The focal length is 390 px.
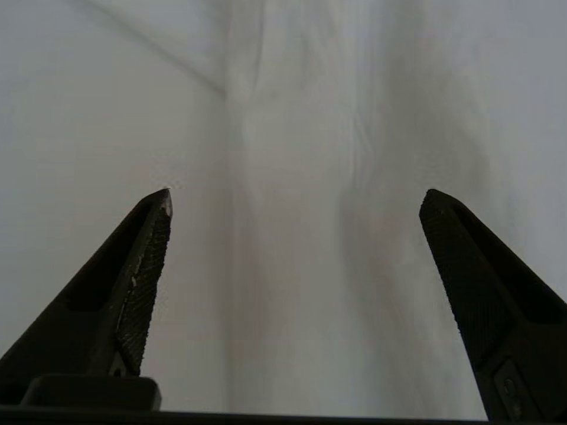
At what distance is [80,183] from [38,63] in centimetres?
6.6

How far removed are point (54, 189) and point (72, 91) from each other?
4.8 cm

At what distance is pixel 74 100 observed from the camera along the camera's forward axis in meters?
0.168

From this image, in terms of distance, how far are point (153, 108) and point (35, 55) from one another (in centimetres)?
6.2

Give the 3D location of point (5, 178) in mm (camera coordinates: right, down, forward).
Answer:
(-114, -14, 151)

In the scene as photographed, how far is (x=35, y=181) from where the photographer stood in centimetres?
15.3

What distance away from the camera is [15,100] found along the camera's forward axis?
164mm

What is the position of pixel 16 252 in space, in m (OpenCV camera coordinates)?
(-0.104, 0.016, 0.143)

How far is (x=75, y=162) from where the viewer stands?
0.519 feet

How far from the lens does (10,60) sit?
171 millimetres

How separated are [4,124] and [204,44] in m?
0.096

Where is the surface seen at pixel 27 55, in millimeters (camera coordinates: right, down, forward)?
(-119, -73, 173)

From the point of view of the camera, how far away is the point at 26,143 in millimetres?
158

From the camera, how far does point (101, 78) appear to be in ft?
0.568

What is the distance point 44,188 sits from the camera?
0.501ft

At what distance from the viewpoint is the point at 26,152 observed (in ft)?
0.514

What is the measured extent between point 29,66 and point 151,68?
0.183ft
